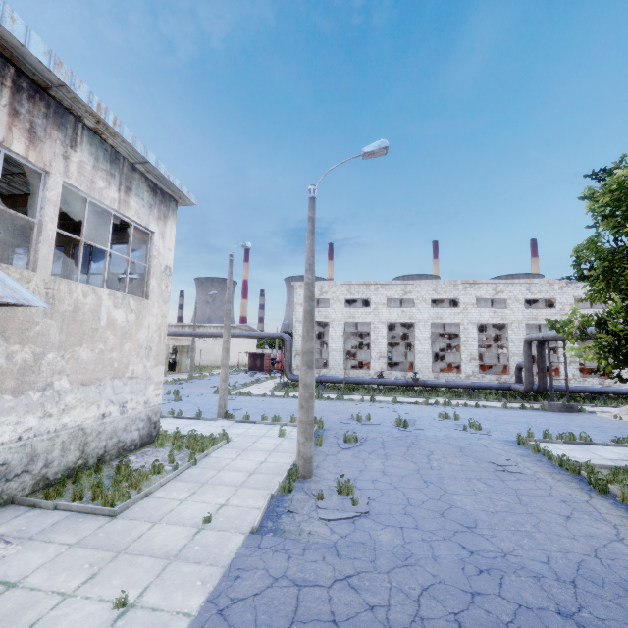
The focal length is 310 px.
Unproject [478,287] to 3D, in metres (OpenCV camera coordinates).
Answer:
(16.95, -2.68, 32.38)

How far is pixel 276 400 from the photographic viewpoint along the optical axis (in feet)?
74.8

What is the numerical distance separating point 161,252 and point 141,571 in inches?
409

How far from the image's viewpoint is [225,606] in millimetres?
4473

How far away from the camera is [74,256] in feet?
45.6

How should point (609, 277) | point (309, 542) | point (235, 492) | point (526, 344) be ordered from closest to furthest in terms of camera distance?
point (309, 542) → point (235, 492) → point (609, 277) → point (526, 344)

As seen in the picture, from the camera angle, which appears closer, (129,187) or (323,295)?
(129,187)

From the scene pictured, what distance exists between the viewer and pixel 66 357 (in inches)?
334

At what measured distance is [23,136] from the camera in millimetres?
7387

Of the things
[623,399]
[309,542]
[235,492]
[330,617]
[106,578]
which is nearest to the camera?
[330,617]

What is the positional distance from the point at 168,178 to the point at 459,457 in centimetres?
1484

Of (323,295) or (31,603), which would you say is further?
(323,295)

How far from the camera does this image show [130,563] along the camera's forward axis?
17.4ft

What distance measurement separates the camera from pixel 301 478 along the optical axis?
9.00 meters

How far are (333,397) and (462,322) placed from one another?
1658cm

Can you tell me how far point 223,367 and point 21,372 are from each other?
9530mm

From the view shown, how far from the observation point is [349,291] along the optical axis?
34.4 metres

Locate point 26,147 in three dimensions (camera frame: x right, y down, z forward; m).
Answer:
(-6.84, -3.95, 7.45)

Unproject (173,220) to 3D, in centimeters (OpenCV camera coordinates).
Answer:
(-592, -394, 1320)

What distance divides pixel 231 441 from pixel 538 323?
1253 inches

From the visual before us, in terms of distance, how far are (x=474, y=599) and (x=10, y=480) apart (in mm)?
9676

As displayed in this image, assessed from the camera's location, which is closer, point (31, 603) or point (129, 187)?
point (31, 603)

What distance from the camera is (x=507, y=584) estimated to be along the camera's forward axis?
16.6ft
